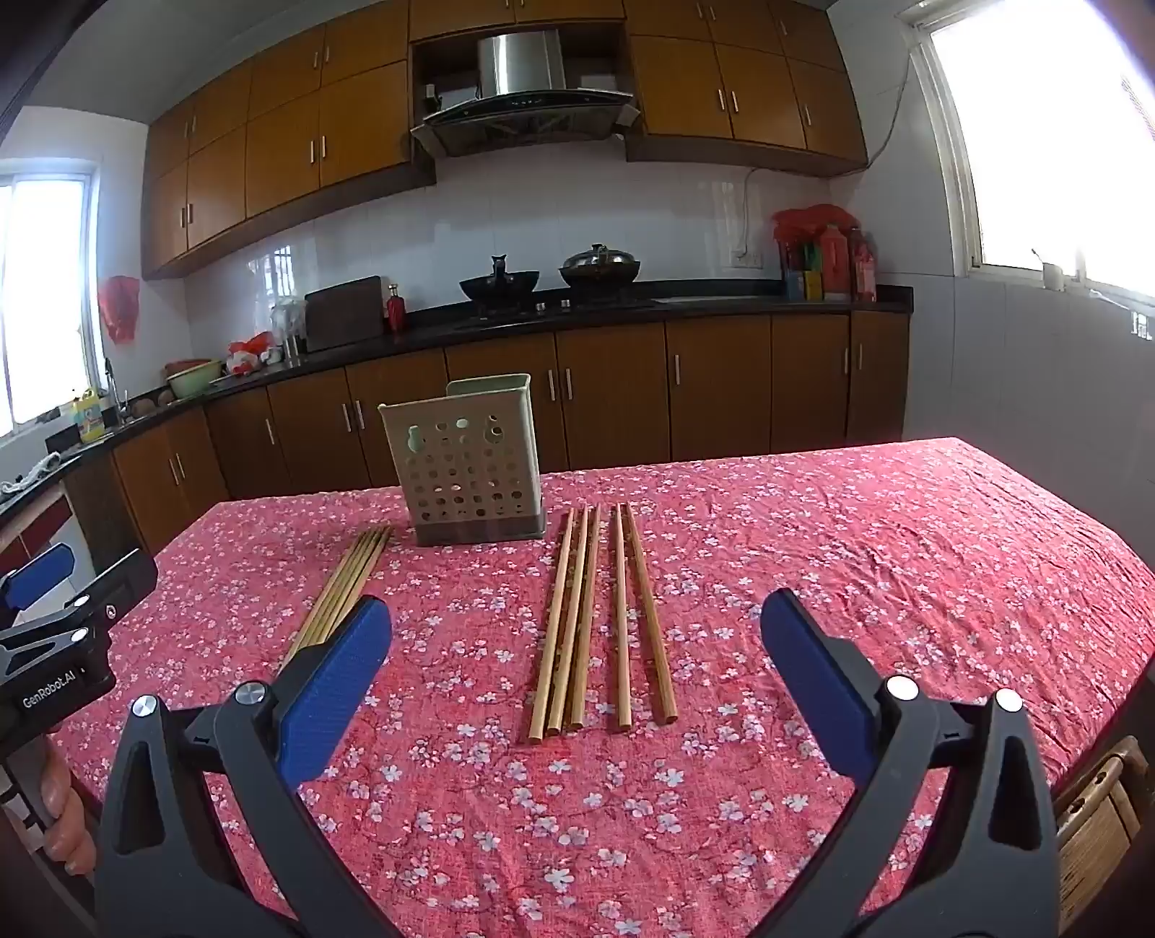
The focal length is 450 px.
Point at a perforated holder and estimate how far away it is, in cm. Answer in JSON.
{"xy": [463, 447], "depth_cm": 37.4}
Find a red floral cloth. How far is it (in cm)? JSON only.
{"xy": [591, 806], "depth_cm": 16.8}
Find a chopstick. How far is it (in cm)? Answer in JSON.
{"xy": [563, 558], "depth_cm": 36.6}
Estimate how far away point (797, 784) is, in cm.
15.8
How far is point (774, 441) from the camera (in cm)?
163.1
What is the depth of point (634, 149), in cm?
153.9
